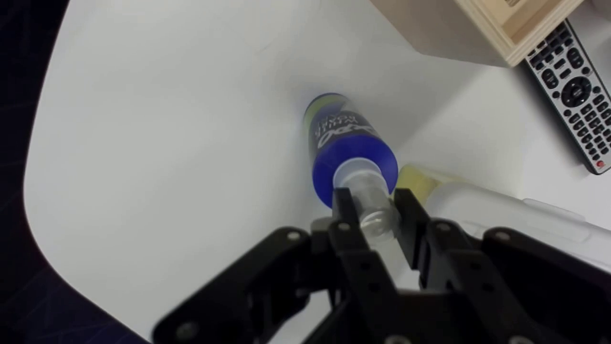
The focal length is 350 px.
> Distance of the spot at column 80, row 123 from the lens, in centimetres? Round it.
33 cm
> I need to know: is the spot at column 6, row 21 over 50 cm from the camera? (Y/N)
Y
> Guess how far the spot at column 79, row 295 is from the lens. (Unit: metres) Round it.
1.24 m
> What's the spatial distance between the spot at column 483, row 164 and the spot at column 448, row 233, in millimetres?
305 mm
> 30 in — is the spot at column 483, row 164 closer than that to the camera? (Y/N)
Y
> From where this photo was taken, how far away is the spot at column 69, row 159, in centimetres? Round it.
34 cm
